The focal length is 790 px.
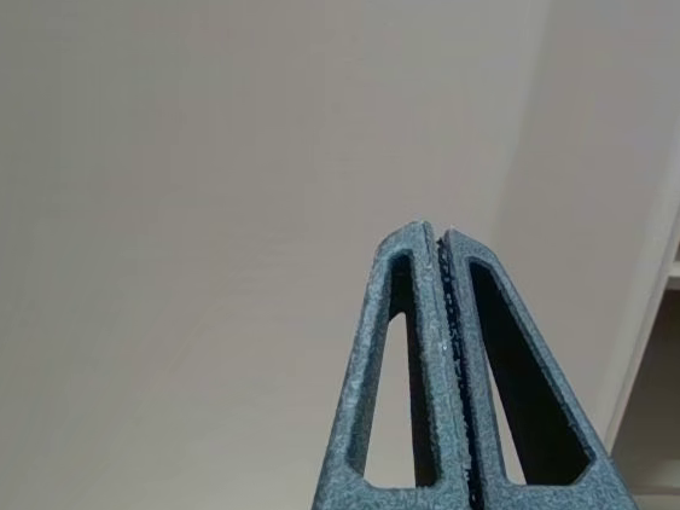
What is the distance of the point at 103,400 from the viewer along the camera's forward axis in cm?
68.7

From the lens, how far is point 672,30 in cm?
46.8

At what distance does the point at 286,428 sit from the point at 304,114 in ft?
0.956

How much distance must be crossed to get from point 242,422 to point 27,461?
22.2cm

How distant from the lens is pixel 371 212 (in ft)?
1.835

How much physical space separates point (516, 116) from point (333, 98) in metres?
0.119

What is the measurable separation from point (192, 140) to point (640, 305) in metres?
0.348

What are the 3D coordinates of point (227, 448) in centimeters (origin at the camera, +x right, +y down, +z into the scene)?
(-10.1, 17.5, 70.3)

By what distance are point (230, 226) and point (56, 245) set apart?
5.47 inches

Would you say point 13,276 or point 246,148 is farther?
point 13,276

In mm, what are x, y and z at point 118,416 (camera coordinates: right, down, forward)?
(-196, 143, 696)

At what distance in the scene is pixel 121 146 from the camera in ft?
1.814

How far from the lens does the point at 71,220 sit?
0.591 m

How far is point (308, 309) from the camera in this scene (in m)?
0.612

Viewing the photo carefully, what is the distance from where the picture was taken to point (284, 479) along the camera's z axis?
0.717 metres

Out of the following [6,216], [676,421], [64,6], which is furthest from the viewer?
[676,421]

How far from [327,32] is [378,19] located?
3.3 cm

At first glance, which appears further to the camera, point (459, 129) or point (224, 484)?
point (224, 484)

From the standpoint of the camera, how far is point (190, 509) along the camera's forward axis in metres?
0.753

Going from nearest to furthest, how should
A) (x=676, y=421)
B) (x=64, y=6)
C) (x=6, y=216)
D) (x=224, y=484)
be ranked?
1. (x=64, y=6)
2. (x=6, y=216)
3. (x=224, y=484)
4. (x=676, y=421)

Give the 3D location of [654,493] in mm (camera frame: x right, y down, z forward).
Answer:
(432, 329, 1054)

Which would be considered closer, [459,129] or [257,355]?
[459,129]

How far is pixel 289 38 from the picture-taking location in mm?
499
